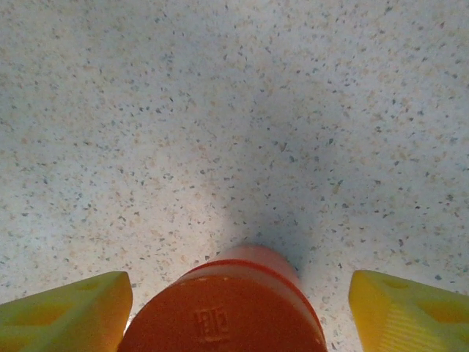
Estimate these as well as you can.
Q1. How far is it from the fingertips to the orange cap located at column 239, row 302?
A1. 3.0 centimeters

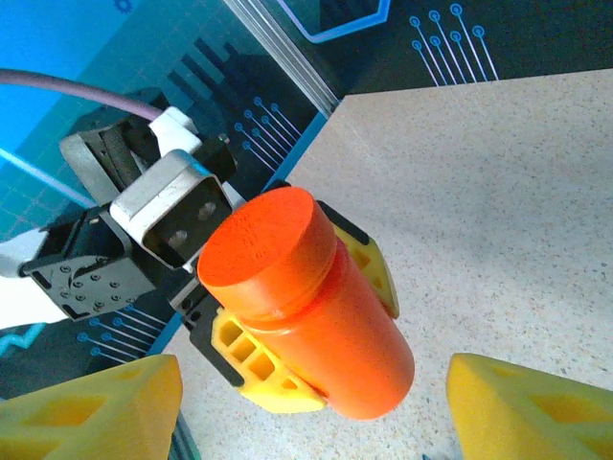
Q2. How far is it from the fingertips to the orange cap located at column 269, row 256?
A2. 3.7 centimeters

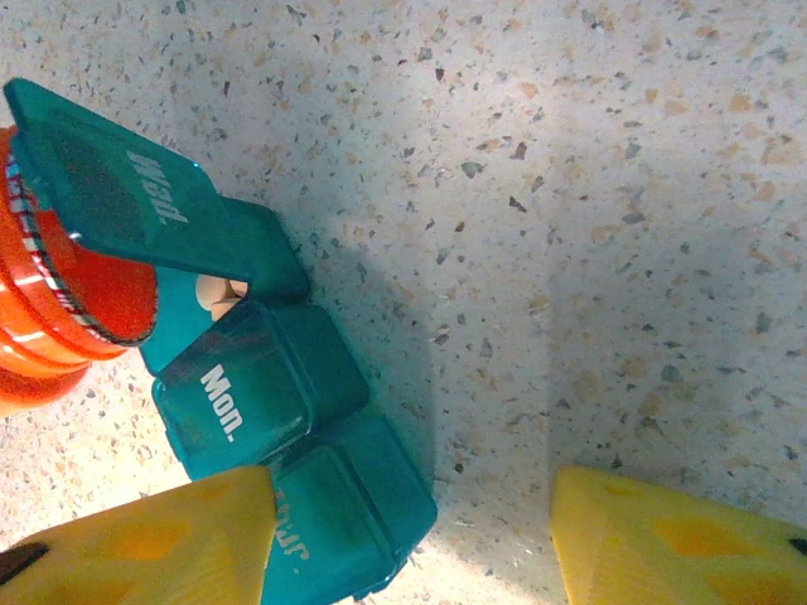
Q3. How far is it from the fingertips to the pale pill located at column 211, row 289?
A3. 6.1 centimeters

